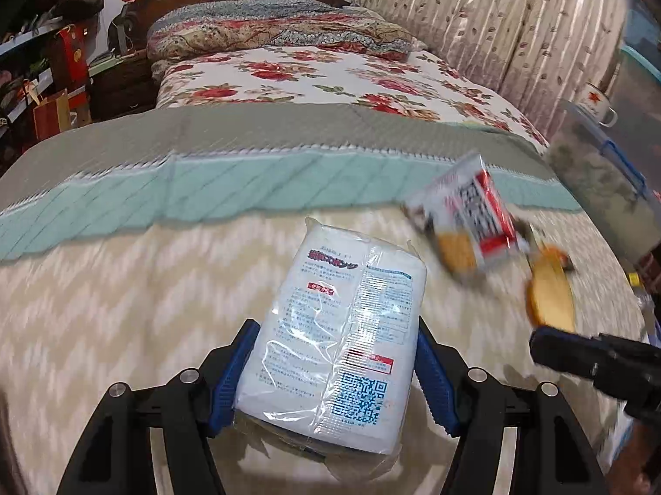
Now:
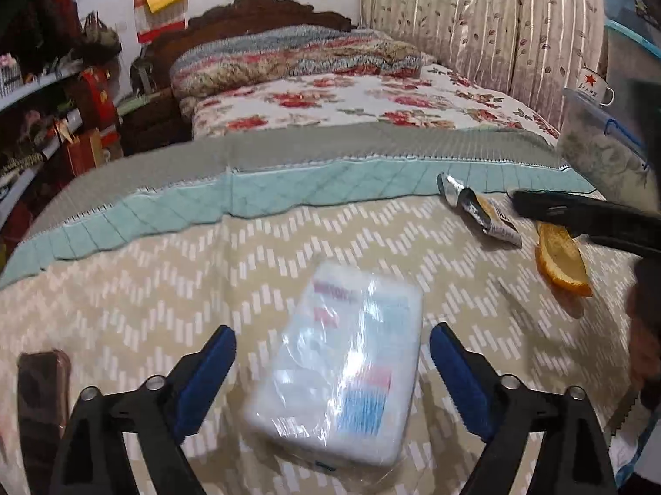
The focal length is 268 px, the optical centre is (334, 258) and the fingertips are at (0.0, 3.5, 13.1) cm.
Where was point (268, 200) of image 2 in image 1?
[212, 201]
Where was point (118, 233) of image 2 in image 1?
[44, 234]
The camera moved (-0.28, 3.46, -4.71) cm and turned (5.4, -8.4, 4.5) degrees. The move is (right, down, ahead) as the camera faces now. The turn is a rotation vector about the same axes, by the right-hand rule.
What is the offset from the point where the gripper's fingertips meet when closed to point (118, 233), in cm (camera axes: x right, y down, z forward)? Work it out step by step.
In image 1: (44, 234)
Lens distortion: too large to triangulate
Estimated depth ≈ 19.8 cm
Right of the camera ≈ -21.2 cm
Down from the camera ≈ -2.4 cm
From the fingertips = (right, down, depth) - fingertips = (-21.2, -2.4, 19.8) - (0.0, 3.5, 13.1) = (-21.2, -5.9, 6.7) cm
Would the fingertips close on that exact spot? no
